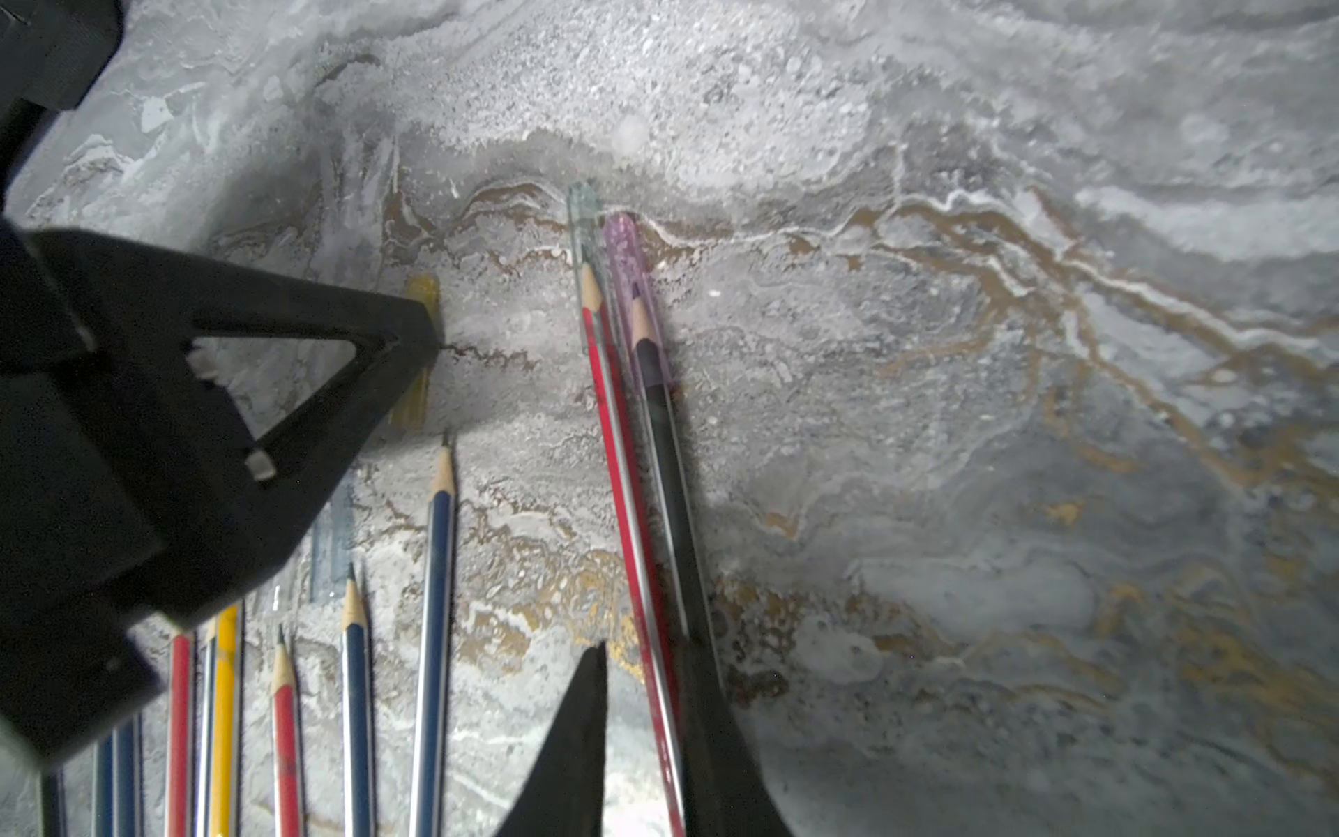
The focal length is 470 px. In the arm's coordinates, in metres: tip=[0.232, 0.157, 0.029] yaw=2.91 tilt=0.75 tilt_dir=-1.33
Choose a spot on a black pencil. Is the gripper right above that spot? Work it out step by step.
Black pencil: pixel (671, 471)
Where the gripper would land: (677, 654)
Error right in the picture ≈ -0.002 m
Error up in the picture ≈ 0.040 m
Picture right, in the arm's axes = (cos(yaw), sin(yaw)) = (cos(2.91), sin(2.91)) = (-0.973, 0.230)
Picture up, in the arm's axes = (-sin(yaw), cos(yaw)) = (-0.230, -0.973)
Move = error right × picture right + error up × picture up = -0.002 × (-0.973, 0.230) + 0.040 × (-0.230, -0.973) = (-0.007, -0.039) m
New position = tip + move = (0.232, 0.157) + (-0.007, -0.039) = (0.225, 0.118) m
Length of the move = √((-0.007)² + (-0.039)²) = 0.040 m
Lined up (within 0.02 m)? 0.040 ≥ 0.02, so no
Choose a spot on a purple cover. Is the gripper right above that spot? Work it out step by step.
Purple cover: pixel (627, 246)
Where the gripper would land: (677, 654)
Error right in the picture ≈ -0.014 m
Error up in the picture ≈ 0.097 m
Picture right, in the arm's axes = (cos(yaw), sin(yaw)) = (cos(2.91), sin(2.91)) = (-0.973, 0.230)
Picture up, in the arm's axes = (-sin(yaw), cos(yaw)) = (-0.230, -0.973)
Move = error right × picture right + error up × picture up = -0.014 × (-0.973, 0.230) + 0.097 × (-0.230, -0.973) = (-0.009, -0.098) m
New position = tip + move = (0.232, 0.157) + (-0.009, -0.098) = (0.223, 0.059) m
Length of the move = √((-0.009)² + (-0.098)²) = 0.098 m
Lined up (within 0.02 m)? 0.098 ≥ 0.02, so no
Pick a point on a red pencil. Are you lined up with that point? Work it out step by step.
Red pencil: pixel (630, 506)
Where the gripper would land: (677, 654)
Error right in the picture ≈ -0.012 m
Error up in the picture ≈ 0.031 m
Picture right, in the arm's axes = (cos(yaw), sin(yaw)) = (cos(2.91), sin(2.91)) = (-0.973, 0.230)
Picture up, in the arm's axes = (-sin(yaw), cos(yaw)) = (-0.230, -0.973)
Move = error right × picture right + error up × picture up = -0.012 × (-0.973, 0.230) + 0.031 × (-0.230, -0.973) = (0.005, -0.033) m
New position = tip + move = (0.232, 0.157) + (0.005, -0.033) = (0.237, 0.124) m
Length of the move = √(0.005² + (-0.033)²) = 0.033 m
Lined up (within 0.02 m)? 0.033 ≥ 0.02, so no
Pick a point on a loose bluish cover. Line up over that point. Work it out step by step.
Loose bluish cover: pixel (333, 533)
Where the gripper would land: (677, 654)
Error right in the picture ≈ -0.128 m
Error up in the picture ≈ 0.021 m
Picture right, in the arm's axes = (cos(yaw), sin(yaw)) = (cos(2.91), sin(2.91)) = (-0.973, 0.230)
Picture up, in the arm's axes = (-sin(yaw), cos(yaw)) = (-0.230, -0.973)
Move = error right × picture right + error up × picture up = -0.128 × (-0.973, 0.230) + 0.021 × (-0.230, -0.973) = (0.120, -0.050) m
New position = tip + move = (0.232, 0.157) + (0.120, -0.050) = (0.352, 0.107) m
Length of the move = √(0.120² + (-0.050)²) = 0.130 m
Lined up before the move (within 0.02 m)? 0.130 ≥ 0.02, so no
